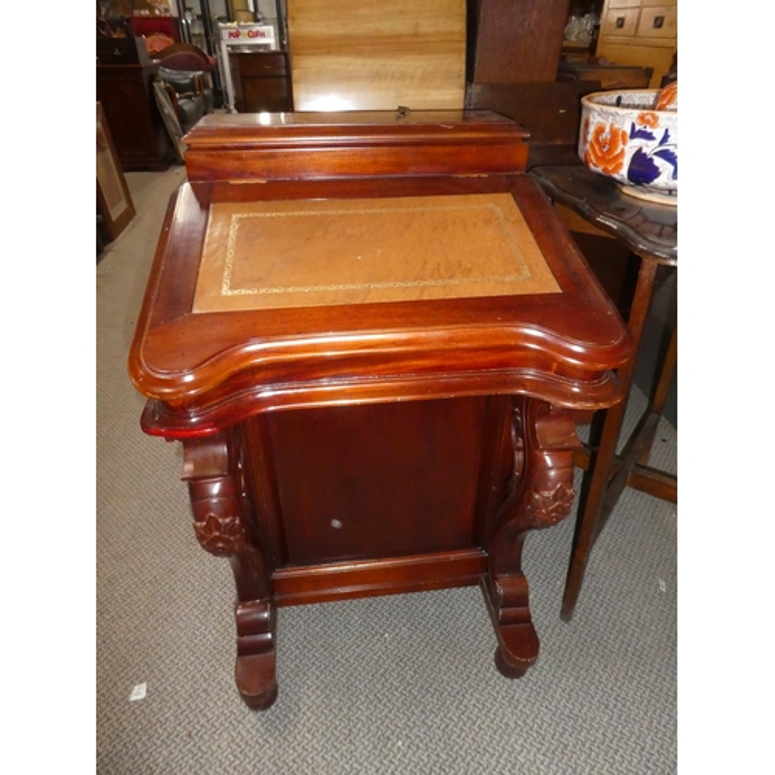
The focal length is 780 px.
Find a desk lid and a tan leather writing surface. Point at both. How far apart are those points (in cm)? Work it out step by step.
Desk lid: pixel (355, 146), depth ~ 120.0 cm
Tan leather writing surface: pixel (368, 253), depth ~ 105.8 cm
Difference across the image ~ 19.0 cm
Depth difference = 120.0 - 105.8 = 14.2 cm
Total distance = sqrt(difference across the image**2 + depth difference**2) = sqrt(19.0**2 + 14.2**2) = 23.7 cm
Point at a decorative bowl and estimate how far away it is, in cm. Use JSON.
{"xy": [633, 141], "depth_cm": 115.4}
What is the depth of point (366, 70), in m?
1.47
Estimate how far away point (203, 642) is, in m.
1.55
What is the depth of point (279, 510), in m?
1.39
